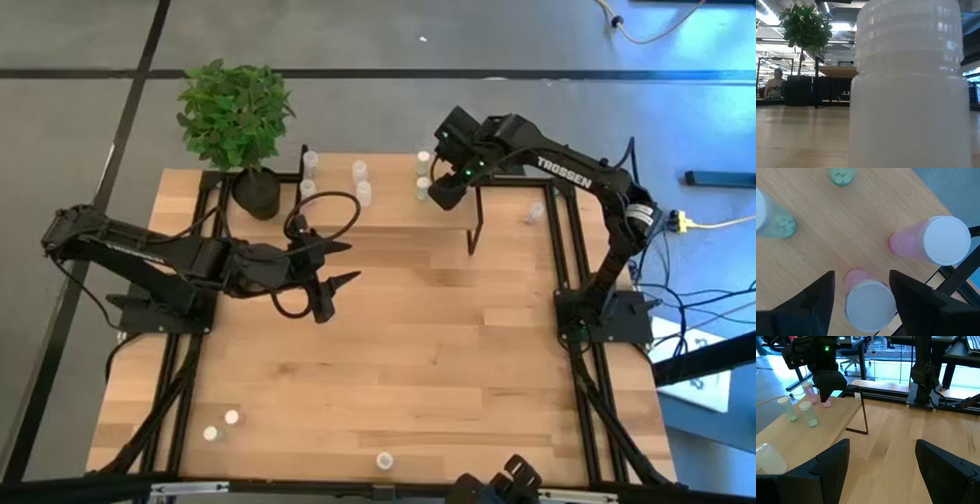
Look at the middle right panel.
how far r the fingers from the pink-tinted white-capped bottle at [869, 301]
(in m) A rough figure will do. Number only.
0.04
